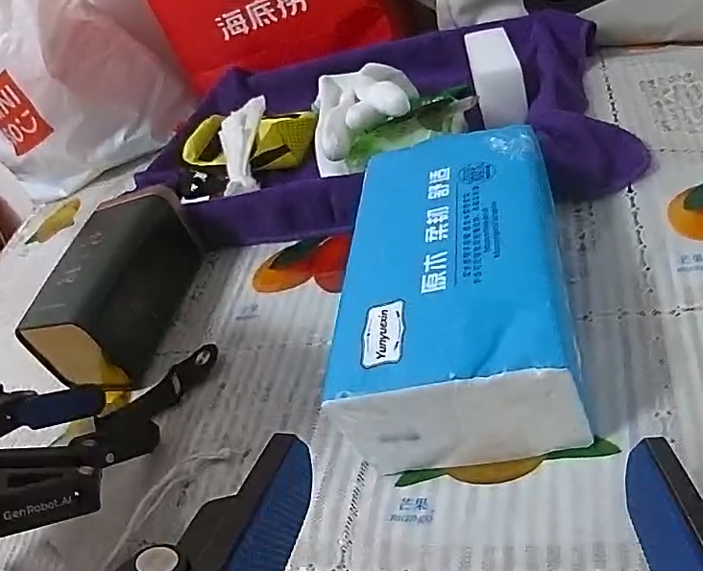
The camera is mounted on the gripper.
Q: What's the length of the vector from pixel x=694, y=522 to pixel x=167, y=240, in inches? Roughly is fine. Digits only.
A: 14
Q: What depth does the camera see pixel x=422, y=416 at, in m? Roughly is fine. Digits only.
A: 0.20
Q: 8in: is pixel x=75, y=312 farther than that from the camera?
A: Yes.
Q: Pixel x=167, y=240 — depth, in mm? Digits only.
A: 373
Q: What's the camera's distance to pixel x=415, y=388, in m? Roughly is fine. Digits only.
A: 0.19
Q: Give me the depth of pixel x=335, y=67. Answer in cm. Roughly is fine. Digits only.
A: 51
